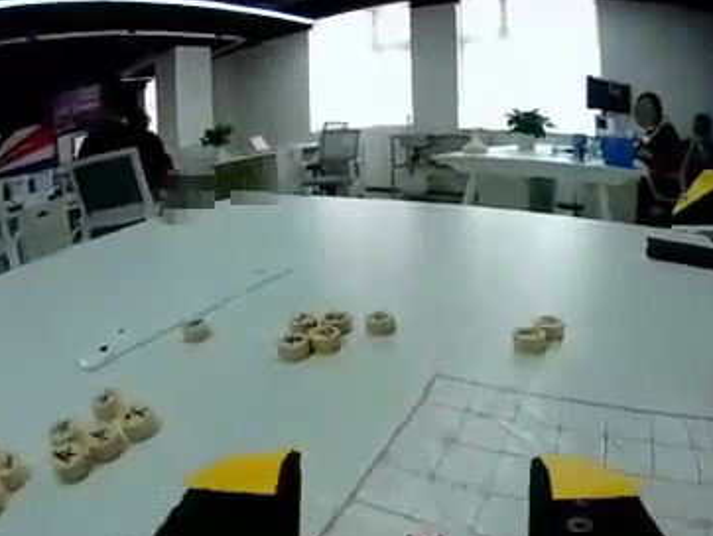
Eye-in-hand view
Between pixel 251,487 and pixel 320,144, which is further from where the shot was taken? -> Pixel 320,144.
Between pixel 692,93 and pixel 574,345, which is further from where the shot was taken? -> Pixel 692,93.
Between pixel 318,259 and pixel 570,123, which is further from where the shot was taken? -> Pixel 570,123.
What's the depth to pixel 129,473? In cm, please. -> Approximately 20.4 cm.
